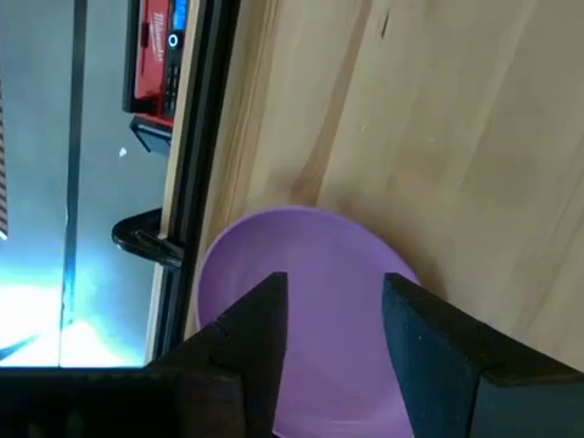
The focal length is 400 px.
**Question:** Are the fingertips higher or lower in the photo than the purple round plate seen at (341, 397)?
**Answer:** Higher.

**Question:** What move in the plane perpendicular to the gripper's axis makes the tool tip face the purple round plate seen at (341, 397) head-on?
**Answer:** Right by 19 mm, down by 182 mm.

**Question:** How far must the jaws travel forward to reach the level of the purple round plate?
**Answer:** 150 mm.

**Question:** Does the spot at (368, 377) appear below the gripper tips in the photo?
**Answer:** Yes.

